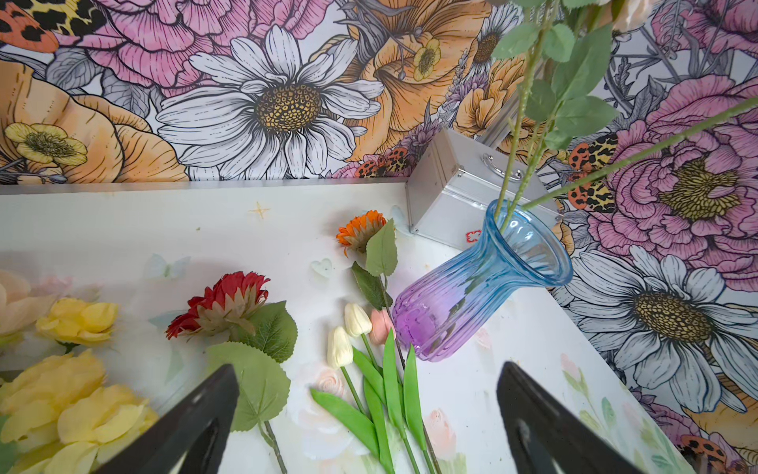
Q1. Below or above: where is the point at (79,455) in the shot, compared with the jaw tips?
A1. Below

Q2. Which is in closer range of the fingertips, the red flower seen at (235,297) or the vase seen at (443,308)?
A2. The red flower

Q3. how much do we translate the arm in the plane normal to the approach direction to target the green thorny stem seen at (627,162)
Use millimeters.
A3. Right 333 millimeters, up 6 millimeters

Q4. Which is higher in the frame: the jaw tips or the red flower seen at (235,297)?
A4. The red flower seen at (235,297)

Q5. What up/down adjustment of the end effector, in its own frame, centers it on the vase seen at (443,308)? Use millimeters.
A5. Down 145 millimeters

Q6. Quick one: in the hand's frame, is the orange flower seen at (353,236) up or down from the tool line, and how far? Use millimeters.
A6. Down 108 millimeters

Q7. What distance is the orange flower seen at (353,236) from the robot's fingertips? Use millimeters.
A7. 325 millimeters

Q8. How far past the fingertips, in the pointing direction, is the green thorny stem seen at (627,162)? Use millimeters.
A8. 281 millimeters

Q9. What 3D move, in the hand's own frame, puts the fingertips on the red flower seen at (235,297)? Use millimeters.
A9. Left 137 millimeters, down 90 millimeters, forward 149 millimeters

